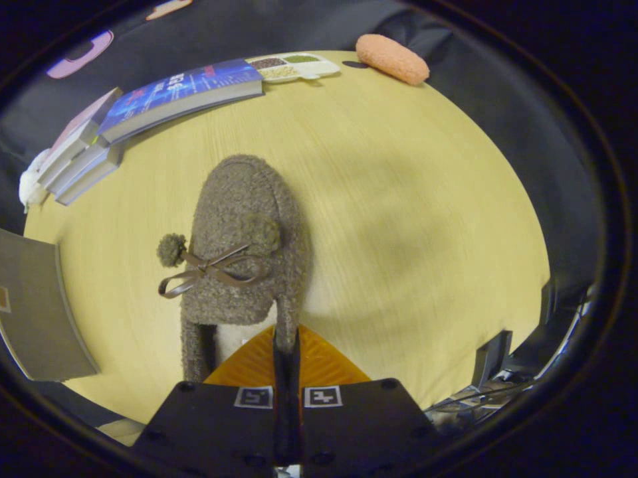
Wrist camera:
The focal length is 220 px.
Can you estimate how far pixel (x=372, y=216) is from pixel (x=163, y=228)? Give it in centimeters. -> 21.3
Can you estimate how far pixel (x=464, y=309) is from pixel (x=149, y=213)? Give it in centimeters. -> 35.7
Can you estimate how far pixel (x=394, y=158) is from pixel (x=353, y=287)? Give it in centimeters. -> 16.1
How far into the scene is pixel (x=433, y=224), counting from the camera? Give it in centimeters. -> 19.3
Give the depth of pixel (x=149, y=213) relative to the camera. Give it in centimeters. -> 19.4
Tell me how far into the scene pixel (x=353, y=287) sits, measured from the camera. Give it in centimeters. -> 17.6
